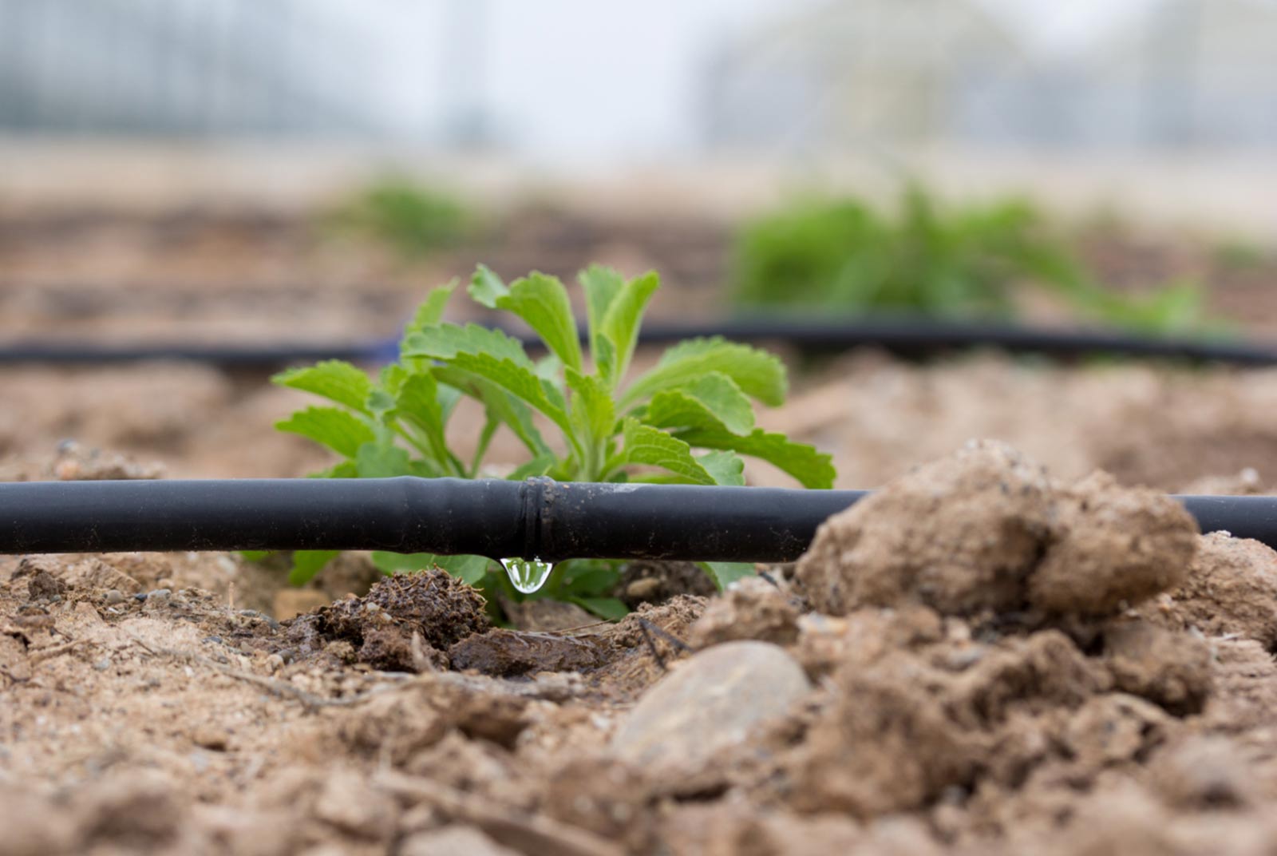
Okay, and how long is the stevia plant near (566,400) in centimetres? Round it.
Best guess, 13cm.

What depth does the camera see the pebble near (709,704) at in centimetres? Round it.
Roughly 31cm.

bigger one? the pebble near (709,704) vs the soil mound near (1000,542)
It'd be the soil mound.

